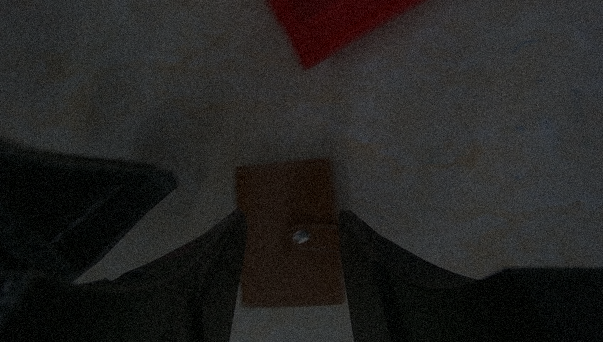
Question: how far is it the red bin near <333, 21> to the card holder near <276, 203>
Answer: 128 mm.

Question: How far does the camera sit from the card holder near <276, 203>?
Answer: 224 mm.

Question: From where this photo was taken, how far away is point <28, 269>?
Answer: 143 mm.

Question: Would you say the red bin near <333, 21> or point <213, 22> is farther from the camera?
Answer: Point <213, 22>.

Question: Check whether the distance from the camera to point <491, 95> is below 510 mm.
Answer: Yes.

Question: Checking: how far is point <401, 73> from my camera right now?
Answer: 227 mm.

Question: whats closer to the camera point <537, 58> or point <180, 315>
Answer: Point <180, 315>.

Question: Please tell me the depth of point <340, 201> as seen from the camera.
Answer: 232 mm.

